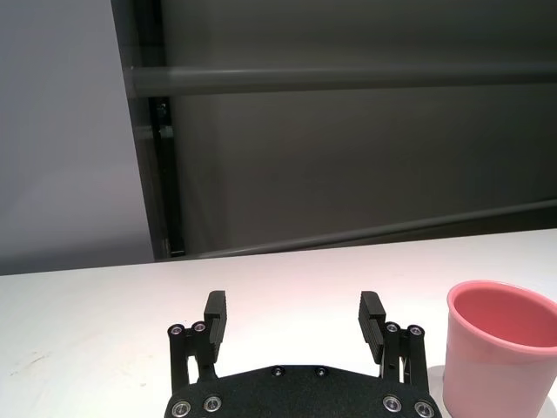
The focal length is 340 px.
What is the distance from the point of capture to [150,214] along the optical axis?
54.5 cm

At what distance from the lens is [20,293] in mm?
410

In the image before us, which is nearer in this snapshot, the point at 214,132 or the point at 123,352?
the point at 123,352

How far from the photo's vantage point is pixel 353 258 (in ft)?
1.505

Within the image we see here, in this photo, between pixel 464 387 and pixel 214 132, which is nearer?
pixel 464 387

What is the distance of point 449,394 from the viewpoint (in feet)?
0.759

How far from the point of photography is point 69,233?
0.470 meters

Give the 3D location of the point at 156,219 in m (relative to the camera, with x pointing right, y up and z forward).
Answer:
(-0.228, -0.022, 0.652)

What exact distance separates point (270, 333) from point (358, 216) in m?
0.727

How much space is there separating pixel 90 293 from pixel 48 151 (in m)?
0.185

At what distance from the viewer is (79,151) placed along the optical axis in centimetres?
43.4

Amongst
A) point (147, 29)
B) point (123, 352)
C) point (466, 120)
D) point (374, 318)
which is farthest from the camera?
point (466, 120)

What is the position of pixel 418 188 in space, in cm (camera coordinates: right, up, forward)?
(42.7, 5.9, 101.6)

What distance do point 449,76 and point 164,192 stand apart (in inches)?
27.58

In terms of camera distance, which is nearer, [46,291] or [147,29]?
[46,291]

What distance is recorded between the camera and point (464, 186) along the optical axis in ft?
3.462

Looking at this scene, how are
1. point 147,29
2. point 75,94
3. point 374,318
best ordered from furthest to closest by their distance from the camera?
1. point 147,29
2. point 75,94
3. point 374,318

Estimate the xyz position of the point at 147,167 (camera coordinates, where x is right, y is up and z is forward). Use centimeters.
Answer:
(-22.8, 7.3, 60.7)

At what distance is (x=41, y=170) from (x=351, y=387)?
1.539 feet

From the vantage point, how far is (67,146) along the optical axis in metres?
0.429

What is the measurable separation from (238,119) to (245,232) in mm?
307

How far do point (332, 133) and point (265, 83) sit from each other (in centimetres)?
29.8

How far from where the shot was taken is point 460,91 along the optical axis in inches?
36.62
